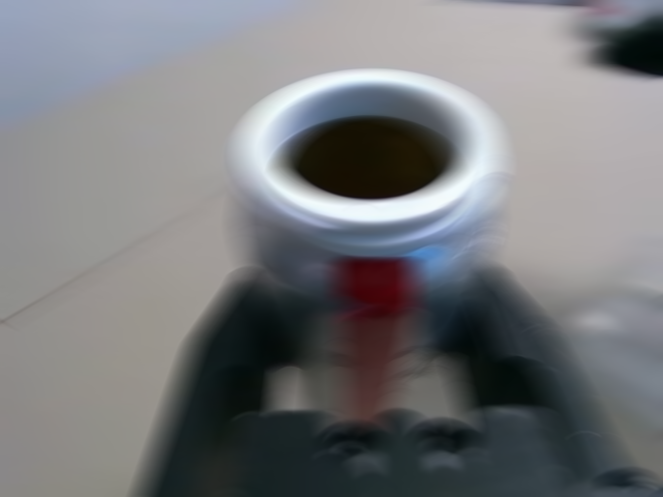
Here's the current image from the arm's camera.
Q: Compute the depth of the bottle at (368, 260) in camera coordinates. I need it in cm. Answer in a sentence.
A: The bottle at (368, 260) sits about 6.7 centimeters away.
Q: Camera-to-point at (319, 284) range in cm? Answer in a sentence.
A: That's 7.0 centimeters.
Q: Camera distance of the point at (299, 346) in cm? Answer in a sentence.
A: It's 8.8 centimeters away.
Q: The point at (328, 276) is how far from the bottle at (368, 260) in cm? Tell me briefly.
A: Roughly 0.7 centimeters.
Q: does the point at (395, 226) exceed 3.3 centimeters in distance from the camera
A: Yes
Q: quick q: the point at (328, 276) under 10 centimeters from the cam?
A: Yes
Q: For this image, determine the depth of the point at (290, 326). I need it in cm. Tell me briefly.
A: 8.4 centimeters from the camera.
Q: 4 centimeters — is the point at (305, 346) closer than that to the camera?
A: No
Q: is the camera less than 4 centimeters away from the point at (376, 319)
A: No
